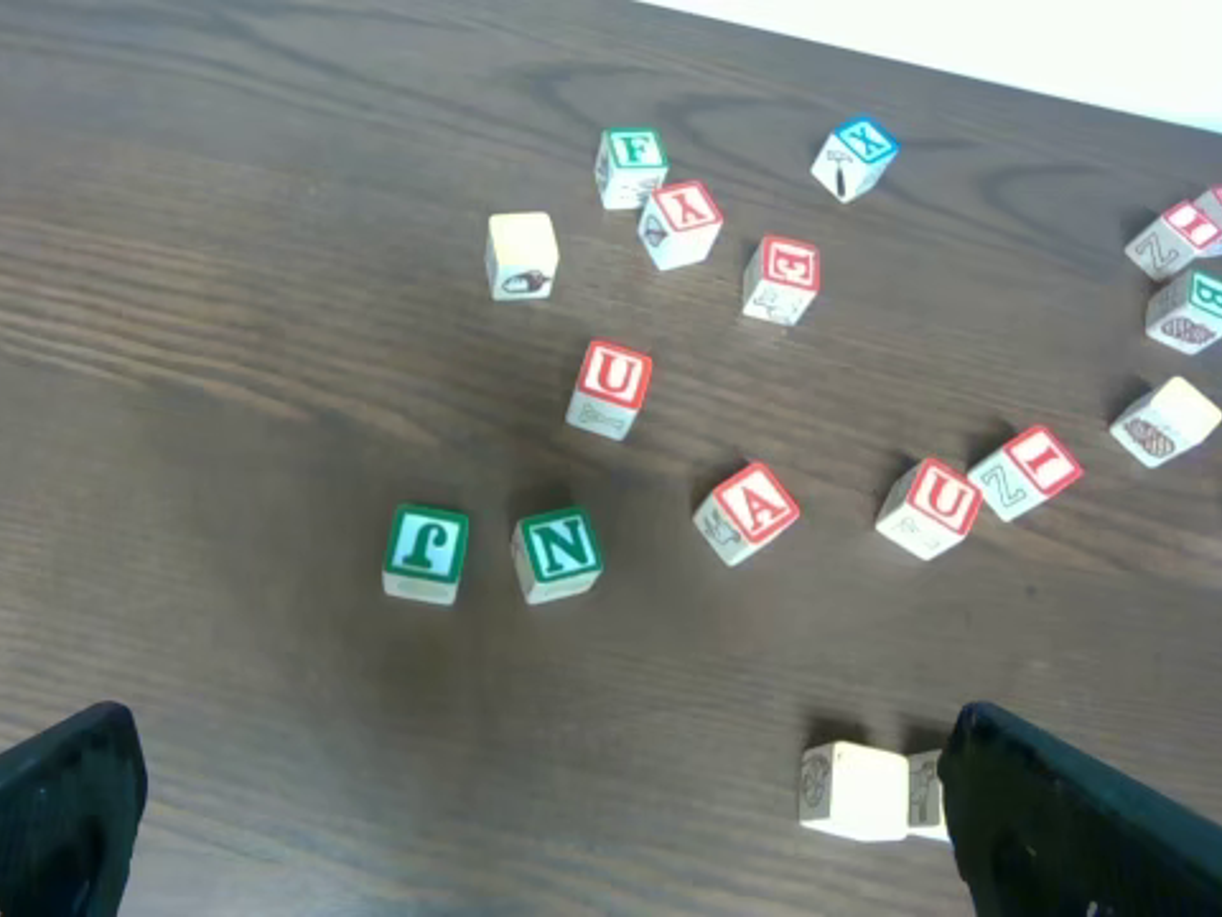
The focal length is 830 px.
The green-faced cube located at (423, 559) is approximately 2.9 centimetres in width.
